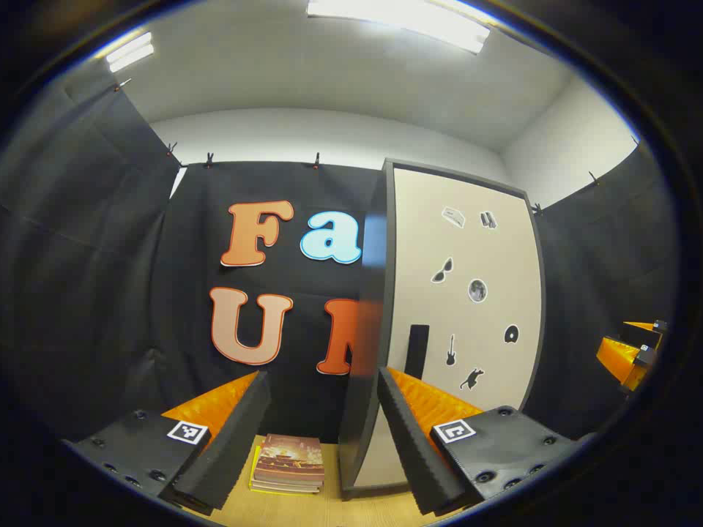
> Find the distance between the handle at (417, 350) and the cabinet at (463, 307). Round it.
My estimate is 11 centimetres.
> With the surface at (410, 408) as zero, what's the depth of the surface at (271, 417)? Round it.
53 centimetres more distance.
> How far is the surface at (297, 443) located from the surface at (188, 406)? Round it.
It comes to 71 centimetres.
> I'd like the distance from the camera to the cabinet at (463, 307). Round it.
Depth: 33 centimetres.
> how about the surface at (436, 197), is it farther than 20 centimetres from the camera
Yes.
